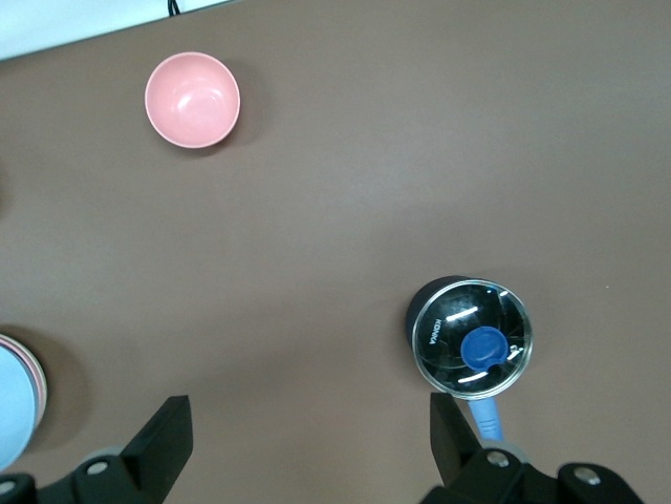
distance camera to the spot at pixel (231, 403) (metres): 0.66
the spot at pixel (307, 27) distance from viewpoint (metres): 0.62
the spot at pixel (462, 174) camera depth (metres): 0.64
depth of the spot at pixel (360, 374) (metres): 0.66
